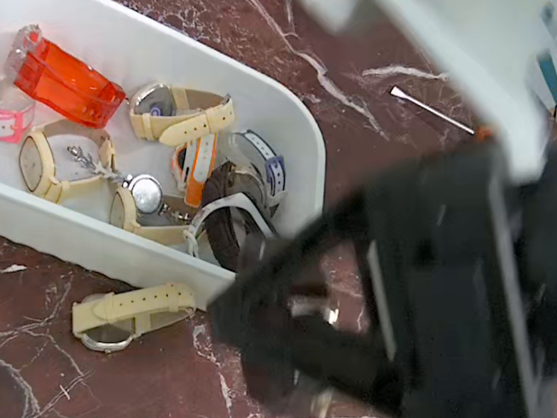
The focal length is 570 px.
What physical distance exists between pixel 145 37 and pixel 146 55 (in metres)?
0.01

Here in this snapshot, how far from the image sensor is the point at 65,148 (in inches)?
15.22

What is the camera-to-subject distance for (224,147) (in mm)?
420

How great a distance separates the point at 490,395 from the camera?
0.12 meters

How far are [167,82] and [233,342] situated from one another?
0.28 metres

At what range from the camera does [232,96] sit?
1.432 feet

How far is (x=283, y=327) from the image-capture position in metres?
0.19

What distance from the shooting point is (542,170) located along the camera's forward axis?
0.14 m

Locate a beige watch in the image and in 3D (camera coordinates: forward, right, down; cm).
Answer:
(133,316), at (34.6, -9.2, 6.4)

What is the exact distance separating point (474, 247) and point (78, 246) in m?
0.26

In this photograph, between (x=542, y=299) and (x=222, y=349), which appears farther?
(x=222, y=349)

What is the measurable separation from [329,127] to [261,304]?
36.8cm

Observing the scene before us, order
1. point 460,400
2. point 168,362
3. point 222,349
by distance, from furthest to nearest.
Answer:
point 222,349
point 168,362
point 460,400

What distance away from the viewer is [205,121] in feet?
1.31

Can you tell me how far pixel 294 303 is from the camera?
200 mm

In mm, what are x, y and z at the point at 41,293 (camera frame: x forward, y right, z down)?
(334, -146, 48)

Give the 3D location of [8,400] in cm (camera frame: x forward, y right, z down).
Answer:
(29.2, -15.0, 9.9)

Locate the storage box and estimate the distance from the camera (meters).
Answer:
(14,215), 0.306 meters

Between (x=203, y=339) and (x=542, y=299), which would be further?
(x=203, y=339)
